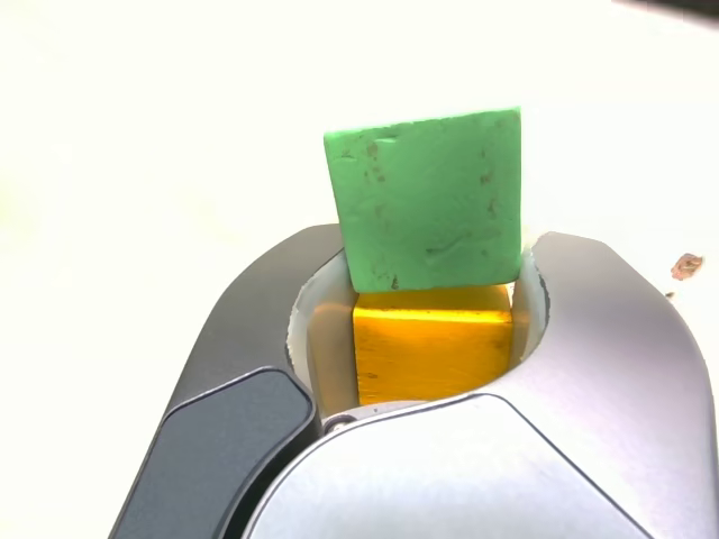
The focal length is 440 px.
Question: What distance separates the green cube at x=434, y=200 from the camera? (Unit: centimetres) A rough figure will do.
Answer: Approximately 9 cm

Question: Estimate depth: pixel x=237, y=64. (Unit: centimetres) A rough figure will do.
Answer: Approximately 16 cm

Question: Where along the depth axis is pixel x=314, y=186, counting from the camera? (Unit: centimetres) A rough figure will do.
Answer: Approximately 18 cm

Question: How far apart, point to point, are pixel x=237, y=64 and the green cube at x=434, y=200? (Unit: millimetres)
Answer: Approximately 117 mm

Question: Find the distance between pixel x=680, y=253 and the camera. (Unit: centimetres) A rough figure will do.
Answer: Approximately 18 cm

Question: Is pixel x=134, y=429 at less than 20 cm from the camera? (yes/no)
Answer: No

